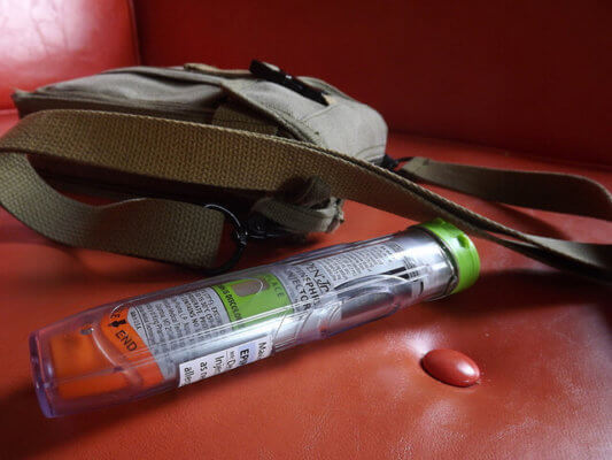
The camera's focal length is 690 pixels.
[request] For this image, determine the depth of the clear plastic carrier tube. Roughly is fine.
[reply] The distance between the lens and the clear plastic carrier tube is 230 mm.
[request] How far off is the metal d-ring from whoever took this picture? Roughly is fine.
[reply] The distance between the camera and the metal d-ring comes out to 295 mm.
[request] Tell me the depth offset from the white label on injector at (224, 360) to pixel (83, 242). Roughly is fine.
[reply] Subtracting the depth of the white label on injector at (224, 360) from that of pixel (83, 242) gives 77 mm.
